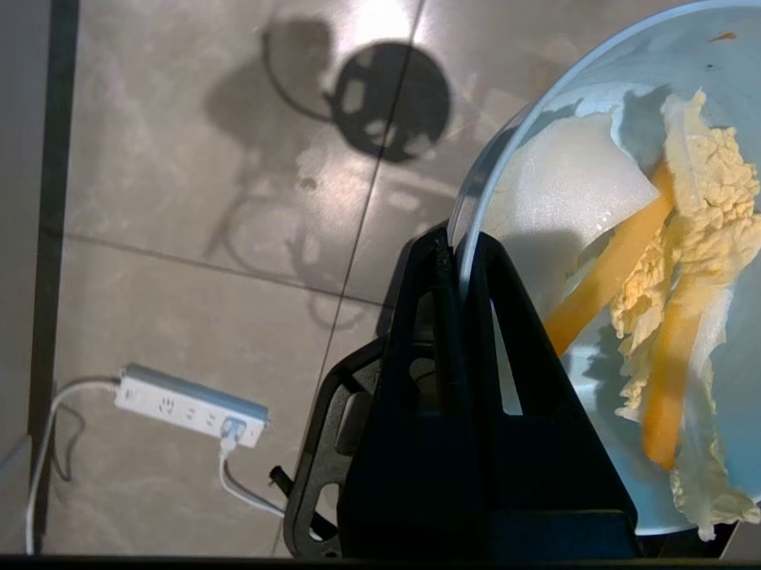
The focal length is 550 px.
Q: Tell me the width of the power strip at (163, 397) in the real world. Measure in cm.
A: 6.8 centimetres
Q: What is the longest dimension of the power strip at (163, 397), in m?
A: 0.214 metres
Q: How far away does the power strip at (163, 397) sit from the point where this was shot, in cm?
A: 79.8 centimetres
